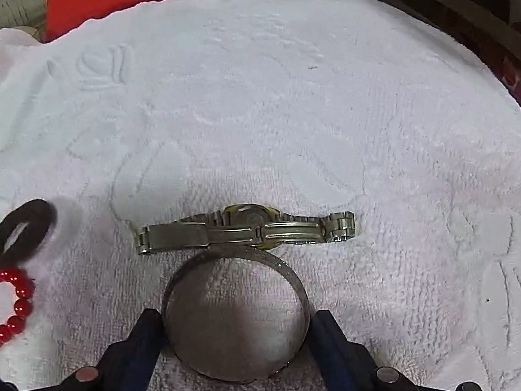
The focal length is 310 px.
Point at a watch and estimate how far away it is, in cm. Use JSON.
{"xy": [246, 228], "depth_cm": 13.8}
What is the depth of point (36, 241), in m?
0.132
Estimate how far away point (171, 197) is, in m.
0.154
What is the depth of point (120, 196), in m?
0.156
